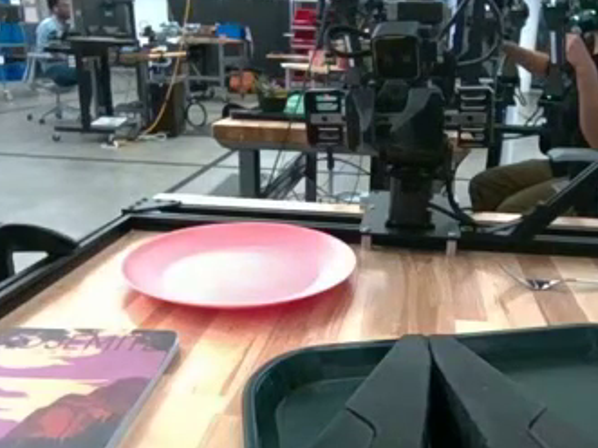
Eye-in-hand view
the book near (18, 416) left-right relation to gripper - Left.
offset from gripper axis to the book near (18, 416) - Left 10 in and down 7 in.
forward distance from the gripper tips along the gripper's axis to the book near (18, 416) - 9 in.
